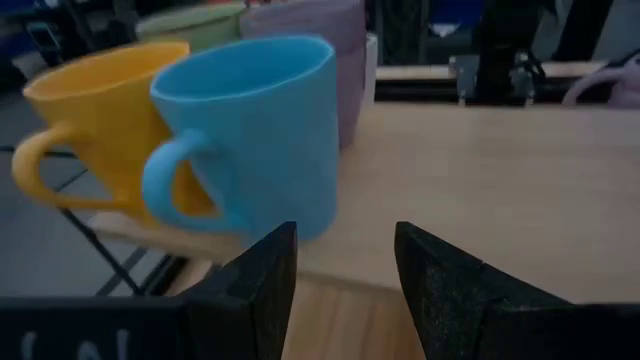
1. Depth check: which is nearer the camera, the point at [541, 135] or the blue mug at [254, 130]?
A. the point at [541, 135]
B. the blue mug at [254, 130]
B. the blue mug at [254, 130]
2. Along the viewing direction, how far away is the point at [54, 27]?
A. 211.3 cm
B. 307.9 cm
B. 307.9 cm
3. Give me the direct distance from the point at [198, 236] to the blue mug at [254, 130].
A. 3.2 cm
B. 6.8 cm
C. 10.1 cm
D. 4.7 cm
C. 10.1 cm
4. Tell me how much more distant the point at [198, 236] is than the point at [144, 114].
A. 2.2 cm
B. 3.4 cm
B. 3.4 cm
5. Work out how far the point at [575, 60] is from the camera's viewpoint.
A. 138.5 cm
B. 77.5 cm
C. 442.7 cm
D. 247.7 cm
A. 138.5 cm
6. Is the point at [81, 119] farther from the camera than the point at [503, 76]?
A. No
B. Yes
A. No
